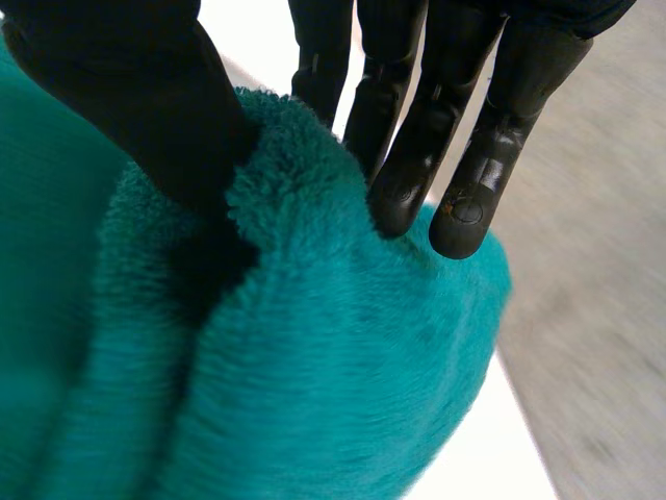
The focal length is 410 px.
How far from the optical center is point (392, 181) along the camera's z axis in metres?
0.130

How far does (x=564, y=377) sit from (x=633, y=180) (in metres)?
0.279

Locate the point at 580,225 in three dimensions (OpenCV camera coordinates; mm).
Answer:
(350, -29, 569)

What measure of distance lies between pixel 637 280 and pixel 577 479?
0.265 metres

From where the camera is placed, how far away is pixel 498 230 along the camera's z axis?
63.2 centimetres

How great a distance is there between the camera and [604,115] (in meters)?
0.577

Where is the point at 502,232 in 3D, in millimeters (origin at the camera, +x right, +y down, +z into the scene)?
(266, -21, 629)

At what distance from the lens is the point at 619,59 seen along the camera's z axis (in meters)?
0.578

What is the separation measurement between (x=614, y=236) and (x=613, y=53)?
270 millimetres

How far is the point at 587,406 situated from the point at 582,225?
0.241m

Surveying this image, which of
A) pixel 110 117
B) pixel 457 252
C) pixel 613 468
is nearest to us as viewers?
pixel 110 117

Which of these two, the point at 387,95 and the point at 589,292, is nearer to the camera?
the point at 387,95

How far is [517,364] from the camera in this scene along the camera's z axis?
1.909 feet

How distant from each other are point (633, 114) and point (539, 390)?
400 millimetres

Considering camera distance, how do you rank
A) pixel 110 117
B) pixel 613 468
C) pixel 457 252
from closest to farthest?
1. pixel 110 117
2. pixel 457 252
3. pixel 613 468

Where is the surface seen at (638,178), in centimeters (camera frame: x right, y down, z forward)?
(41.0, -9.0, 53.9)

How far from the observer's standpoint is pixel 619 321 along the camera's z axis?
1.714 ft

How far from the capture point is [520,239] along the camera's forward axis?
2.008 ft

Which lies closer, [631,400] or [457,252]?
[457,252]

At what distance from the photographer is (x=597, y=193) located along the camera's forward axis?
1.848 ft

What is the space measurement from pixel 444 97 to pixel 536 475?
549mm

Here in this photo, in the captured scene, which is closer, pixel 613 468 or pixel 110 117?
pixel 110 117

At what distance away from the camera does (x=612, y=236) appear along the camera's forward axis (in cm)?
54.4
